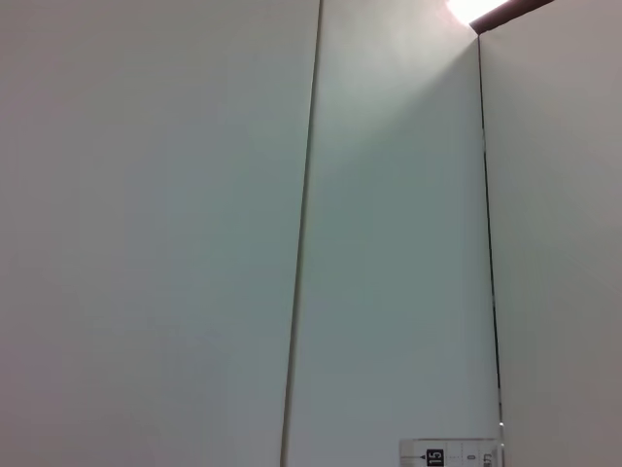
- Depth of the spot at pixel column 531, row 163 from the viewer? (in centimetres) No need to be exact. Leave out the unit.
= 88
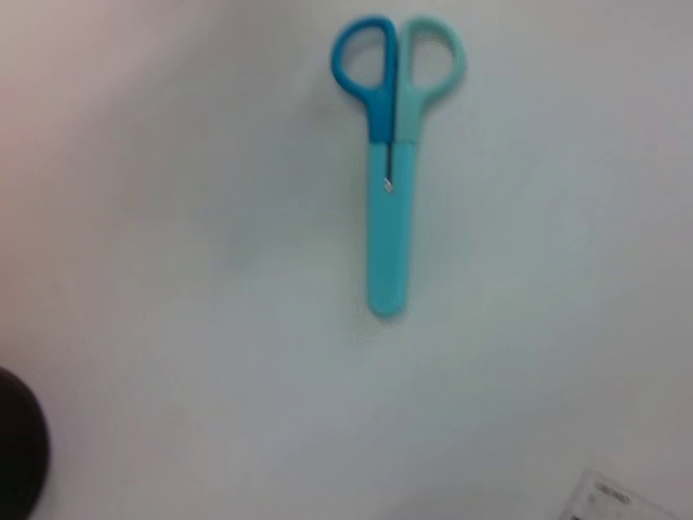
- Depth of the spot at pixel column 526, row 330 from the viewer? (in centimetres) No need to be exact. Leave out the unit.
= 25
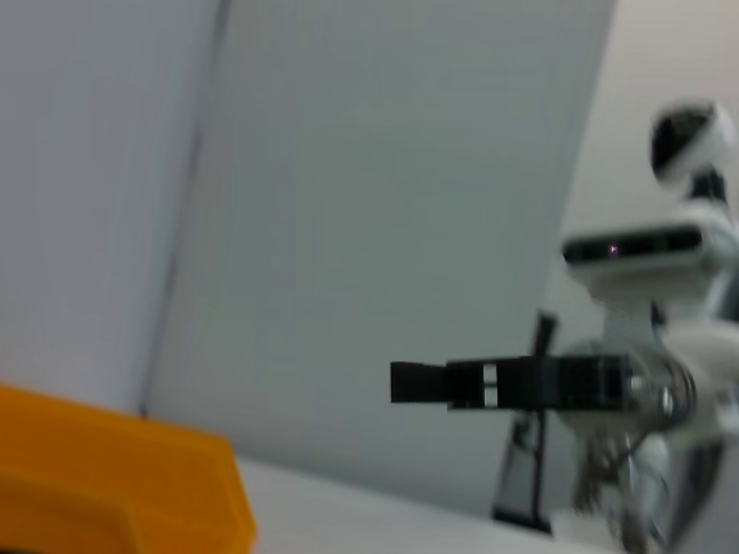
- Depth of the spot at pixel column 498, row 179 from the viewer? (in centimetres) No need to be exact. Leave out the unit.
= 85
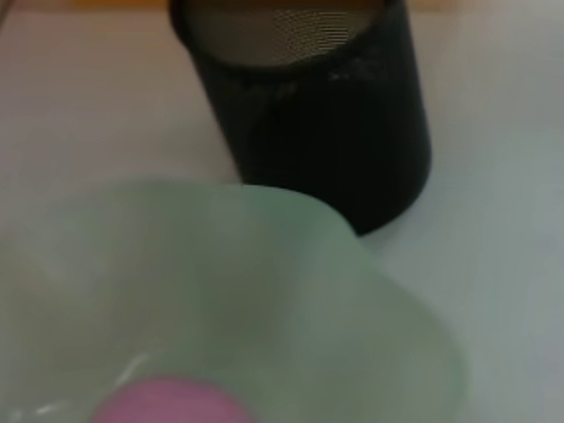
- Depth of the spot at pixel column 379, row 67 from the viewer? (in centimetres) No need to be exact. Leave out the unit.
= 36
